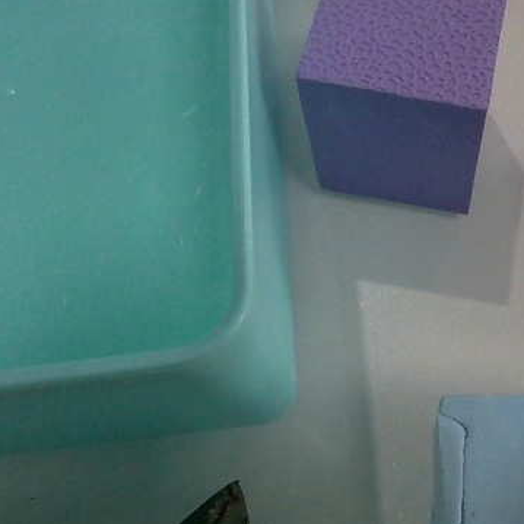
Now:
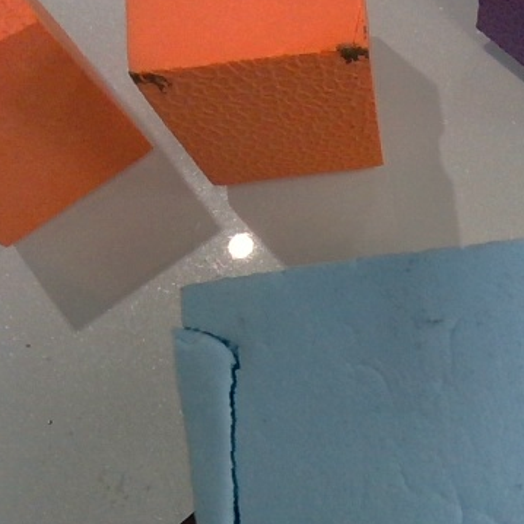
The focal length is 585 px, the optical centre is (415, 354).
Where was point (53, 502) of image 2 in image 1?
out of view
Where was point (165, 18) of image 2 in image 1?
out of view
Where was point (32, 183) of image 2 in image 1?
out of view
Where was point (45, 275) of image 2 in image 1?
out of view
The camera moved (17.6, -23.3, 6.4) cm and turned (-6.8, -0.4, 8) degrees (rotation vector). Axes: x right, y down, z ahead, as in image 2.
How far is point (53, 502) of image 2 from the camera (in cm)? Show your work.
In image 1: out of view, so can't triangulate
Depth by eye ≈ 18.5 cm
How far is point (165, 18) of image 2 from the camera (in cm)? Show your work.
In image 1: out of view, so can't triangulate
Depth by eye ≈ 14.2 cm
